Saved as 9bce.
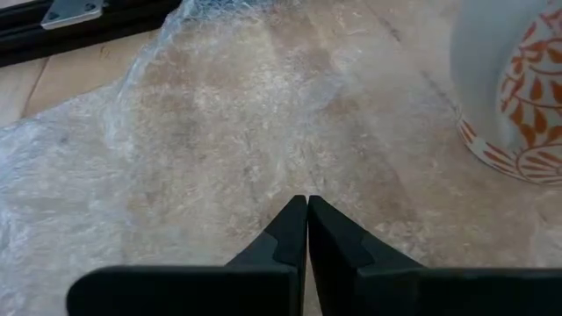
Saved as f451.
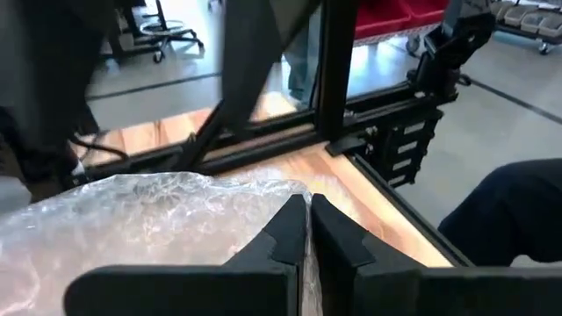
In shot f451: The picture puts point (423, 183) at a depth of 1.397 meters.
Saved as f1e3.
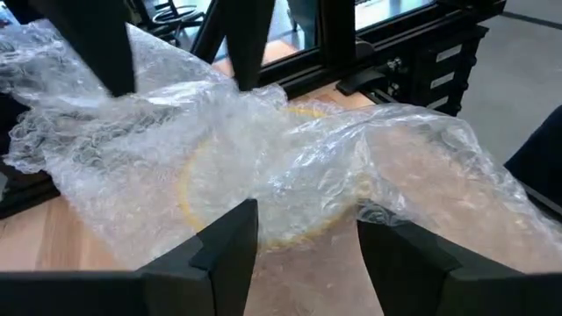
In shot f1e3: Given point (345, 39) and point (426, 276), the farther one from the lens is point (345, 39).
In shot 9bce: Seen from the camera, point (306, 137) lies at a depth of 0.165 meters.
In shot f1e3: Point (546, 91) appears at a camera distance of 1.364 meters.
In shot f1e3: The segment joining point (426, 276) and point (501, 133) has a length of 1.489 meters.
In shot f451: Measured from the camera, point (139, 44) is 2.636 meters away.
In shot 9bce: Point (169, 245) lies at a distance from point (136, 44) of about 0.182 meters.
